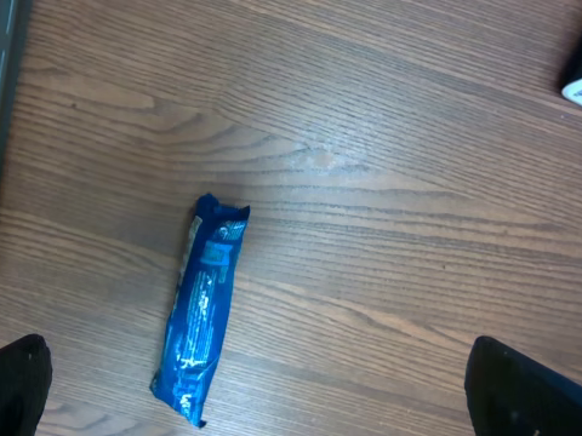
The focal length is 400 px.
Input: Quick check: width of the blue packet @ column 198, row 320? Reply in plain English.
Output: That'd be about 44 millimeters.
Input: Sanity check: how long is the blue packet @ column 198, row 320 really? Reply in plain English.
Output: It's about 171 millimeters long.
Input: Checking: how far is the blue packet @ column 198, row 320 from my camera right now? Reply in plain English.
Output: About 308 millimeters.
